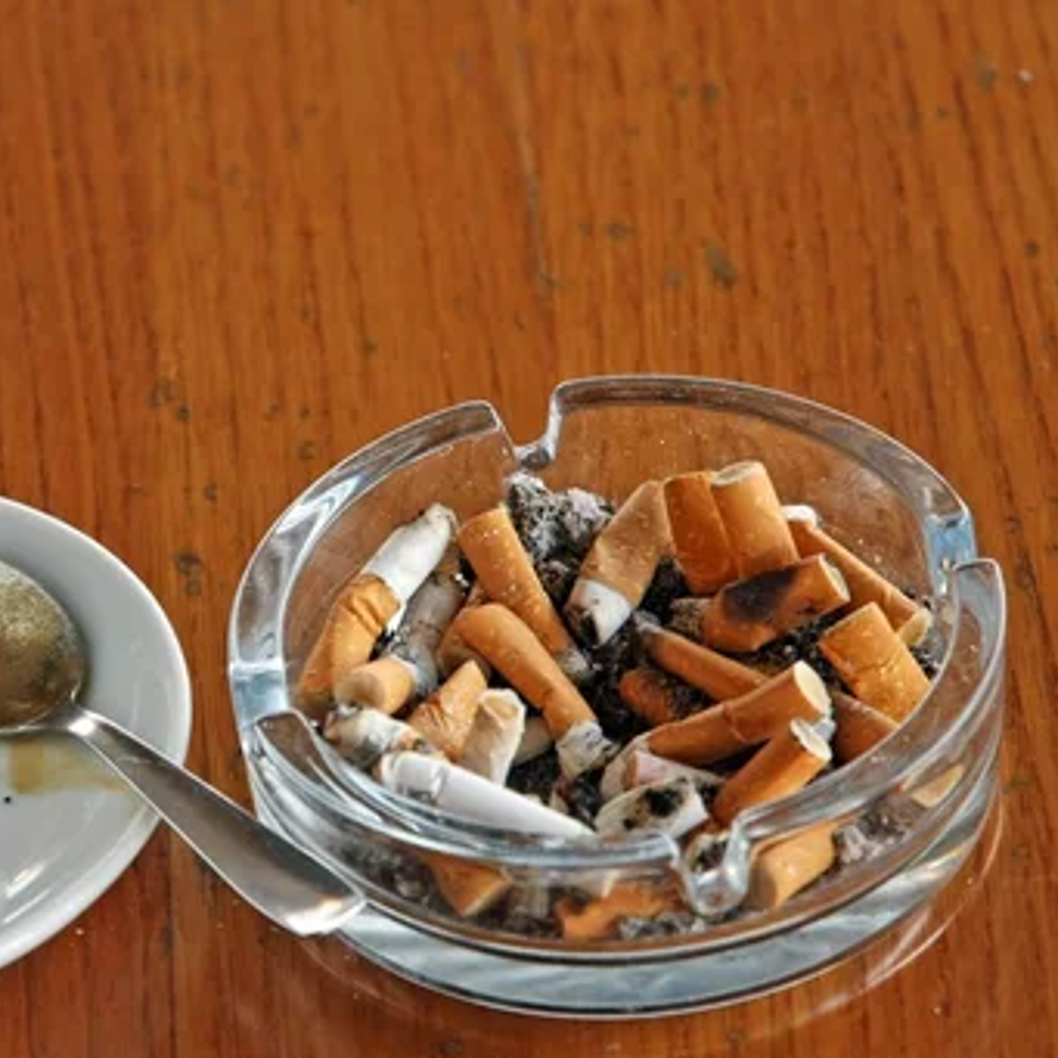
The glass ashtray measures 111mm across.
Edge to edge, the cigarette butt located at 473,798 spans 6mm.
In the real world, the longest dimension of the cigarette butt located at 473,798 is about 31mm.
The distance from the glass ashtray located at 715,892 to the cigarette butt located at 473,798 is 36mm.
